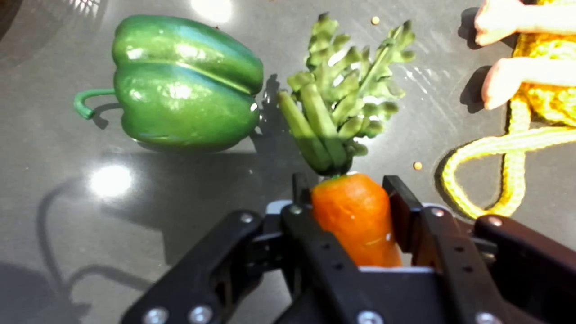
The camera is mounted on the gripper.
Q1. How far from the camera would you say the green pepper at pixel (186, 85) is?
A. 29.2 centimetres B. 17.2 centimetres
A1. B.

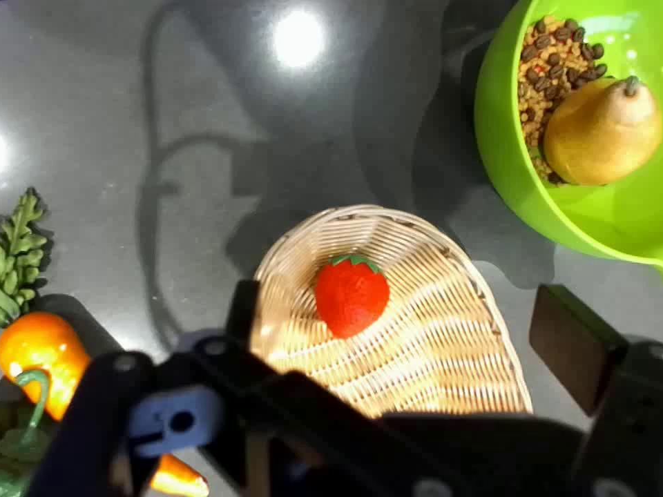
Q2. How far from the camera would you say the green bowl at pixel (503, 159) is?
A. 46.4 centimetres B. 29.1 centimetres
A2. B.

